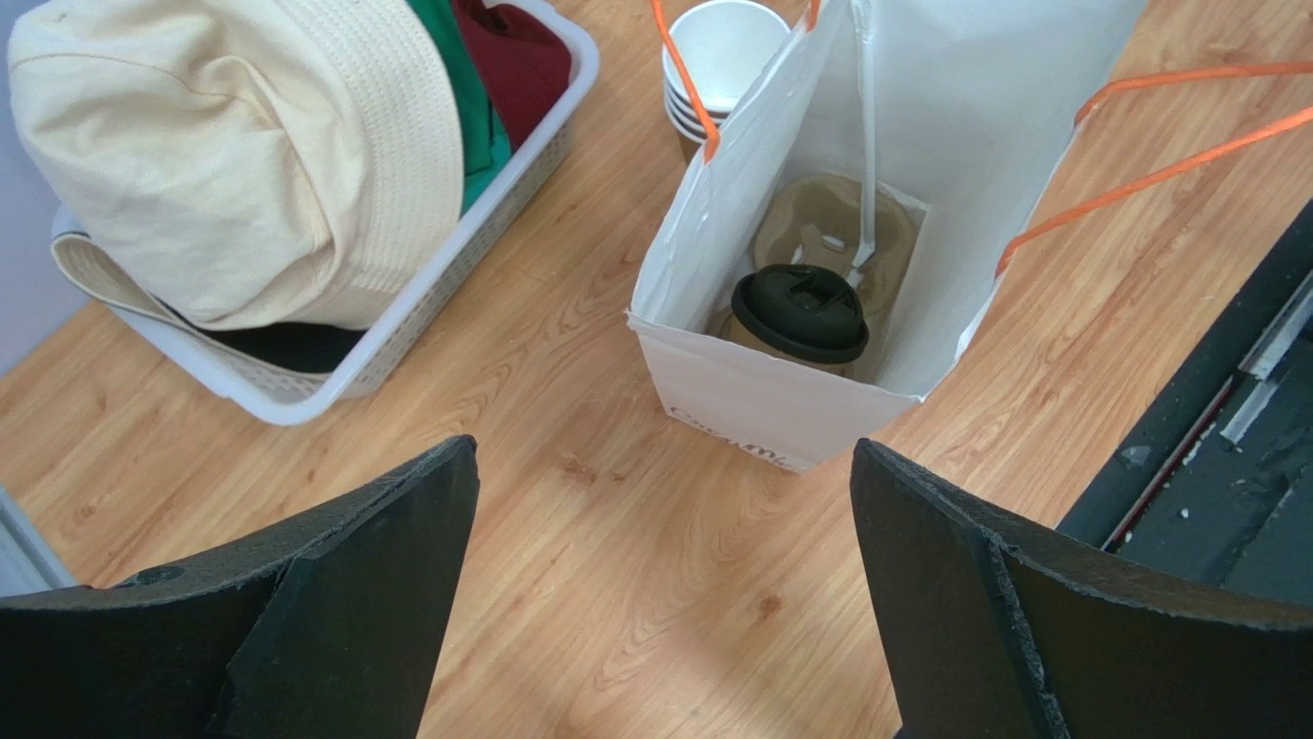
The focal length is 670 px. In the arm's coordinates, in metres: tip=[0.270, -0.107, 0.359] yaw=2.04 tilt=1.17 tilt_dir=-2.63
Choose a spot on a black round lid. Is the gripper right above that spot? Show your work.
Black round lid: at (795, 304)
Where the gripper would land: (710, 544)
Error right in the image: about 0.054 m
Error up in the image: about 0.132 m
Image right, in the arm's axes = (cos(yaw), sin(yaw)) = (cos(2.04), sin(2.04)) = (-0.452, 0.892)
Image up, in the arm's axes = (-sin(yaw), cos(yaw)) = (-0.892, -0.452)
Move = error right * image right + error up * image up = 0.054 * (-0.452, 0.892) + 0.132 * (-0.892, -0.452) = (-0.142, -0.011) m
Target = tip + move = (0.270, -0.107) + (-0.142, -0.011) = (0.128, -0.118) m
Distance to move = sqrt((-0.142)^2 + (-0.011)^2) = 0.142 m
Lined up (within 0.02 m)? 0.142 >= 0.02, so no
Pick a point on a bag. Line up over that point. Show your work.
Bag: at (982, 70)
Where the gripper would land: (710, 544)
Error right in the image: about 0.147 m
Error up in the image: about 0.225 m
Image right, in the arm's axes = (cos(yaw), sin(yaw)) = (cos(2.04), sin(2.04)) = (-0.452, 0.892)
Image up, in the arm's axes = (-sin(yaw), cos(yaw)) = (-0.892, -0.452)
Move = error right * image right + error up * image up = 0.147 * (-0.452, 0.892) + 0.225 * (-0.892, -0.452) = (-0.267, 0.029) m
Target = tip + move = (0.270, -0.107) + (-0.267, 0.029) = (0.003, -0.078) m
Distance to move = sqrt((-0.267)^2 + 0.029^2) = 0.269 m
Lined up before moving (within 0.02 m)? 0.269 >= 0.02, so no
